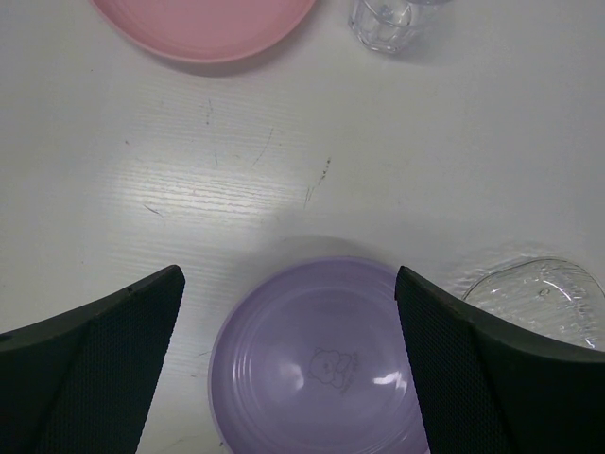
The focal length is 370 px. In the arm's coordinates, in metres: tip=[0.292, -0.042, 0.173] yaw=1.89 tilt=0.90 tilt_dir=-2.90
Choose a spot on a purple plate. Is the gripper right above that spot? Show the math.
Purple plate: pixel (309, 374)
Going straight down, the gripper lands at: (279, 252)
Error right in the image ≈ 0.025 m
Error up in the image ≈ -0.102 m
Image right, in the arm's axes = (cos(yaw), sin(yaw)) = (cos(1.89), sin(1.89)) = (-0.314, 0.949)
Image up, in the arm's axes = (-sin(yaw), cos(yaw)) = (-0.949, -0.314)
Move = error right × image right + error up × image up = 0.025 × (-0.314, 0.949) + (-0.102) × (-0.949, -0.314) = (0.089, 0.056) m
Target = tip + move = (0.292, -0.042) + (0.089, 0.056) = (0.381, 0.014) m
Length of the move = √(0.089² + 0.056²) = 0.105 m
Lined up (within 0.02 m)? 0.105 ≥ 0.02, so no
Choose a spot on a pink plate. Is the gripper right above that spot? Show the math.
Pink plate: pixel (185, 30)
Going straight down, the gripper lands at: (279, 252)
Error right in the image ≈ -0.077 m
Error up in the image ≈ 0.179 m
Image right, in the arm's axes = (cos(yaw), sin(yaw)) = (cos(1.89), sin(1.89)) = (-0.314, 0.949)
Image up, in the arm's axes = (-sin(yaw), cos(yaw)) = (-0.949, -0.314)
Move = error right × image right + error up × image up = -0.077 × (-0.314, 0.949) + 0.179 × (-0.949, -0.314) = (-0.146, -0.129) m
Target = tip + move = (0.292, -0.042) + (-0.146, -0.129) = (0.146, -0.171) m
Length of the move = √((-0.146)² + (-0.129)²) = 0.195 m
Lined up (within 0.02 m)? 0.195 ≥ 0.02, so no
